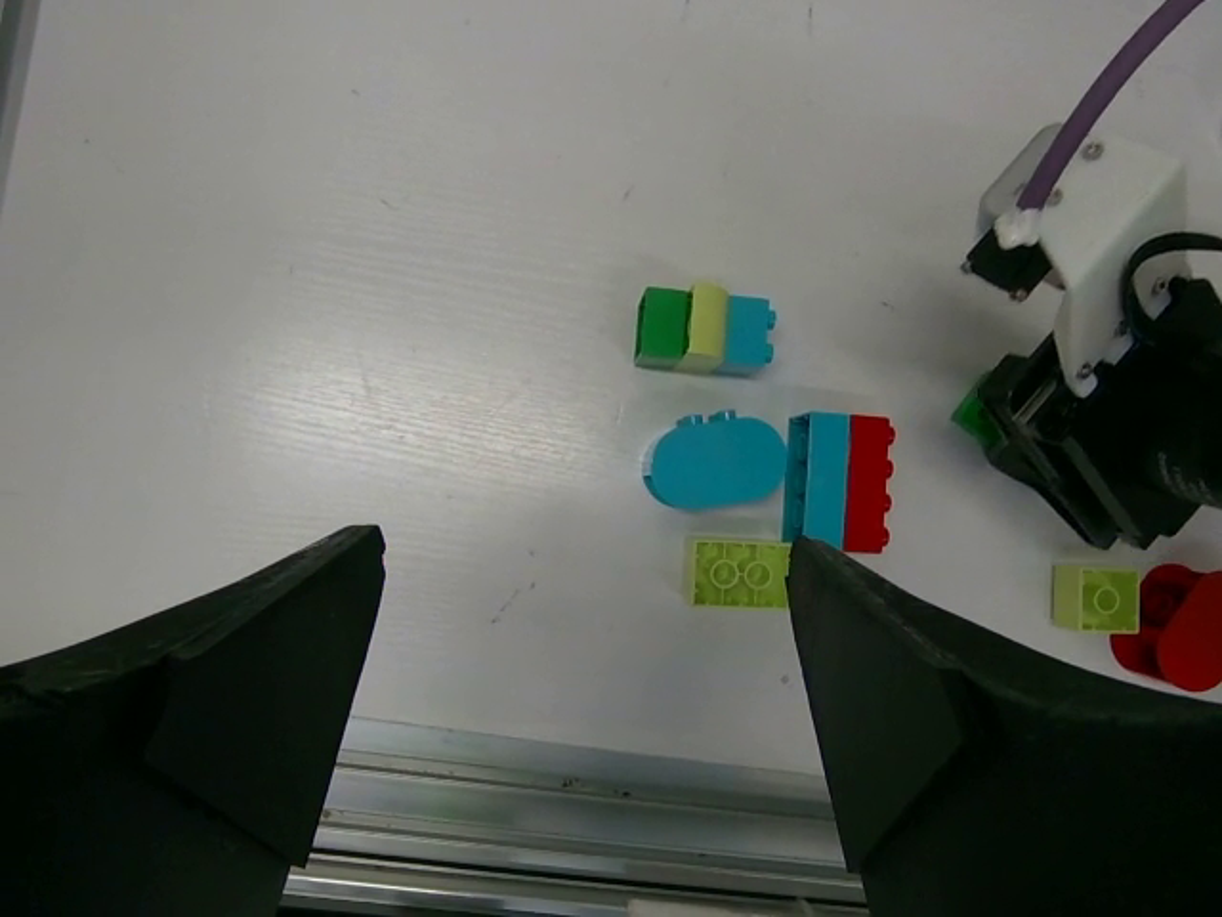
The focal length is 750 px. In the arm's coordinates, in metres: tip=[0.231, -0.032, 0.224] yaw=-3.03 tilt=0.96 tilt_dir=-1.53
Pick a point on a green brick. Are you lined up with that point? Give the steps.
Green brick: pixel (663, 310)
Where the gripper would land if lowered straight down: (554, 531)
Error right in the picture ≈ 0.046 m
Error up in the picture ≈ 0.099 m
Picture right, in the arm's axes = (cos(yaw), sin(yaw)) = (cos(-3.03), sin(-3.03)) = (-0.994, -0.111)
Picture up, in the arm's axes = (-sin(yaw), cos(yaw)) = (0.111, -0.994)
Move = error right × picture right + error up × picture up = 0.046 × (-0.994, -0.111) + 0.099 × (0.111, -0.994) = (-0.035, -0.104) m
Target = tip + move = (0.231, -0.032) + (-0.035, -0.104) = (0.196, -0.136) m
Distance to move = √((-0.035)² + (-0.104)²) = 0.110 m
Lined up (within 0.02 m)? 0.110 ≥ 0.02, so no
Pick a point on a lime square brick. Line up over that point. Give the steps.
Lime square brick: pixel (1096, 600)
Where the gripper would land if lowered straight down: (554, 531)
Error right in the picture ≈ 0.263 m
Error up in the picture ≈ -0.031 m
Picture right, in the arm's axes = (cos(yaw), sin(yaw)) = (cos(-3.03), sin(-3.03)) = (-0.994, -0.111)
Picture up, in the arm's axes = (-sin(yaw), cos(yaw)) = (0.111, -0.994)
Move = error right × picture right + error up × picture up = 0.263 × (-0.994, -0.111) + (-0.031) × (0.111, -0.994) = (-0.265, 0.002) m
Target = tip + move = (0.231, -0.032) + (-0.265, 0.002) = (-0.034, -0.030) m
Distance to move = √((-0.265)² + 0.002²) = 0.265 m
Lined up before moving (within 0.02 m)? 0.265 ≥ 0.02, so no
